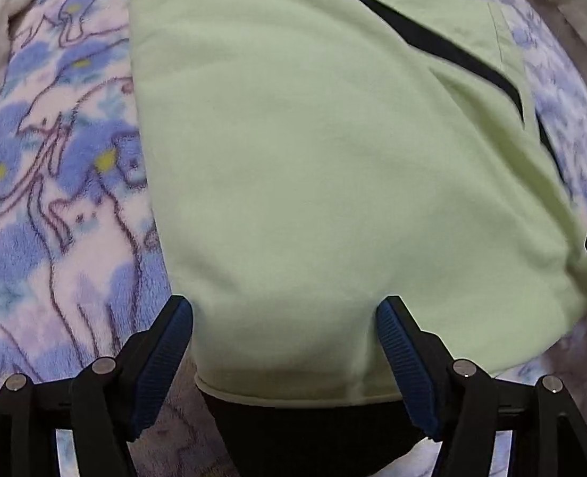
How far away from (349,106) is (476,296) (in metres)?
0.109

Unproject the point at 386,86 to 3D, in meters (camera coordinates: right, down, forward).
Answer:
(0.045, -0.072, 0.141)

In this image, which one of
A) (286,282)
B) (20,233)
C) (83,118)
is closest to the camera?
(286,282)

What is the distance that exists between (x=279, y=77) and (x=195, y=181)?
0.057m

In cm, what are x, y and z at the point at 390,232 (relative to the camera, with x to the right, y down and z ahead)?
(3.8, -0.2, 12.5)

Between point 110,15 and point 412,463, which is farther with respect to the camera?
point 110,15

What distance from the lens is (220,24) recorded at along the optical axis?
0.131 m

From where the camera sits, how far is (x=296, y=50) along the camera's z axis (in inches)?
5.24

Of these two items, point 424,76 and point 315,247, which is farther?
point 424,76

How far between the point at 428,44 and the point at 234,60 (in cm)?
13.3

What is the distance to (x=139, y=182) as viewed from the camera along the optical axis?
161 mm

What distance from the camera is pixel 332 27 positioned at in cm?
14.3

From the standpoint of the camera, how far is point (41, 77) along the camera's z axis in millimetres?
160

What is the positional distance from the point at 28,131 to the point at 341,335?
21.3cm

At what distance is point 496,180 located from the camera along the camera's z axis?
155 mm

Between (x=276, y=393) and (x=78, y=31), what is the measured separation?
0.914 ft

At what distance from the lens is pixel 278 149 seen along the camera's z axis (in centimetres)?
12.1

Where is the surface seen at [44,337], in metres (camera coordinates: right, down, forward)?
(-0.124, 0.052, 0.124)

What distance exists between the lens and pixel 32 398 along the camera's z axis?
54mm

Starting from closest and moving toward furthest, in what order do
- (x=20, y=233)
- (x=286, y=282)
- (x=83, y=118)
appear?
(x=286, y=282) → (x=20, y=233) → (x=83, y=118)

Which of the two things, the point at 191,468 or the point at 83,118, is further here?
the point at 83,118

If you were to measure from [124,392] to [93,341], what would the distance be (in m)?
0.087

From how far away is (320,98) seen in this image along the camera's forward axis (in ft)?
0.421
